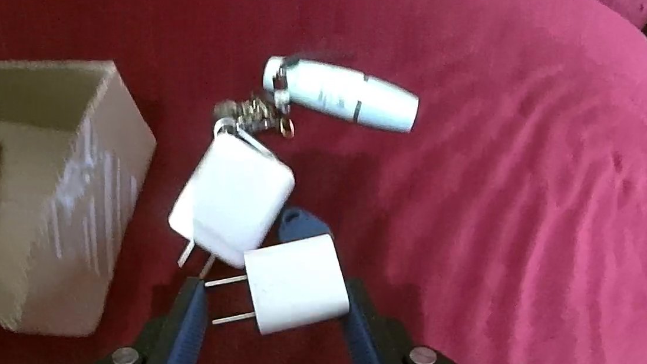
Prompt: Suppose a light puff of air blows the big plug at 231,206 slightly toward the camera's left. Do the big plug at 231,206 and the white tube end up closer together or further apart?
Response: Further apart.

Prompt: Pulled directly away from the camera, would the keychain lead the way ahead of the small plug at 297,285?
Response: Yes.

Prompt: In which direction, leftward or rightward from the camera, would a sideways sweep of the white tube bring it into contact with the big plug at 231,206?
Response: Leftward.

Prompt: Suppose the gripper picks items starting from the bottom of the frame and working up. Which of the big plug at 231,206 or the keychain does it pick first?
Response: The big plug.

